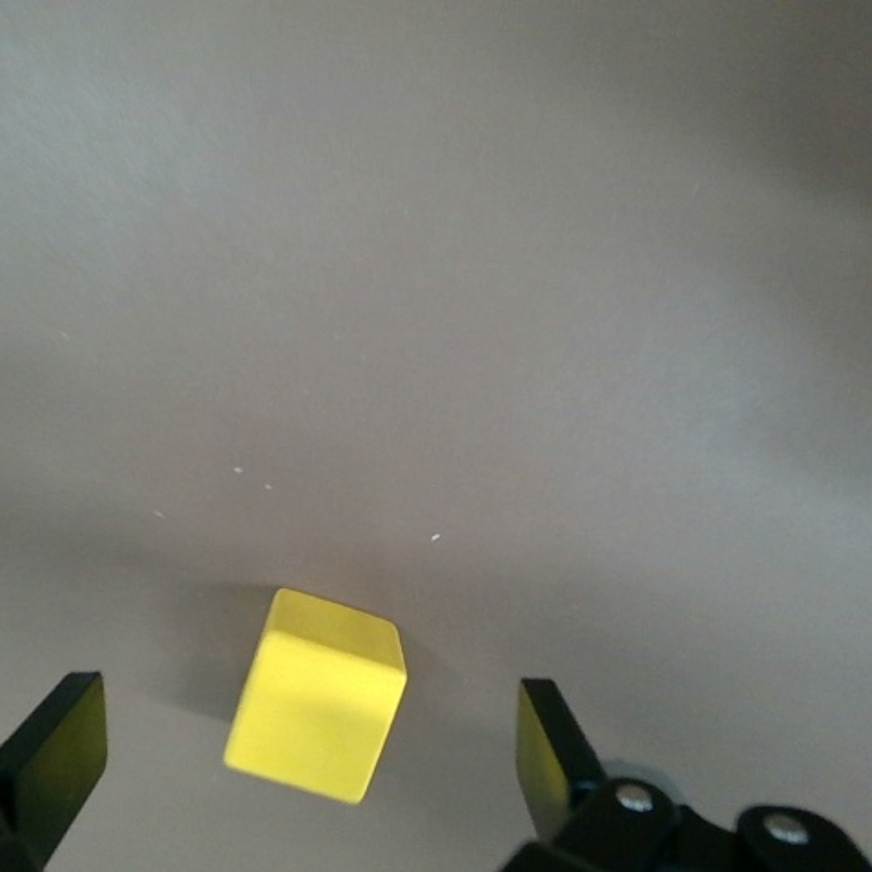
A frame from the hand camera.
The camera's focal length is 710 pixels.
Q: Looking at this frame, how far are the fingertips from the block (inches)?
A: 2.6 inches
